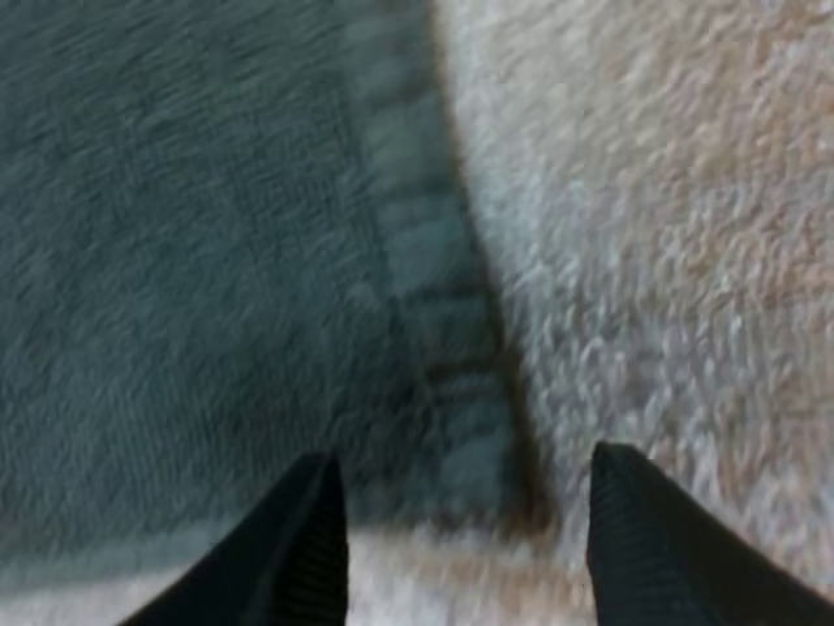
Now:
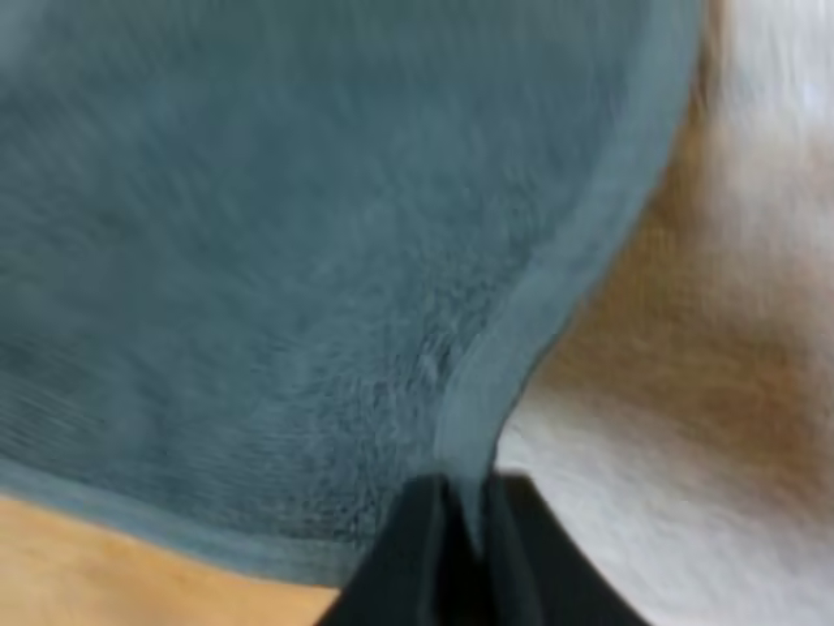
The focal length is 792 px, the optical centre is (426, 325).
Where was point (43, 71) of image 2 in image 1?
out of view
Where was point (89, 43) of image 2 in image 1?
out of view
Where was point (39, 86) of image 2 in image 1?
out of view
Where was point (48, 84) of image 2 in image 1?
out of view
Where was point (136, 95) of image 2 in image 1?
out of view
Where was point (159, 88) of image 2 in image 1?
out of view
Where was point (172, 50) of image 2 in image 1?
out of view
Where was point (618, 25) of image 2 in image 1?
out of view
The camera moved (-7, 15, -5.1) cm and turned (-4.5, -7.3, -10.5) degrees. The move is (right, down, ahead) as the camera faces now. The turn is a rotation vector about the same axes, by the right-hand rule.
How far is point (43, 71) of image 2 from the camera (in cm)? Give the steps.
Match in image 1: out of view, so can't triangulate
Depth ~ 31.3 cm
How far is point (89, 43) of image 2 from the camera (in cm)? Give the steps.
Match in image 1: out of view, so can't triangulate
Depth ~ 30.6 cm
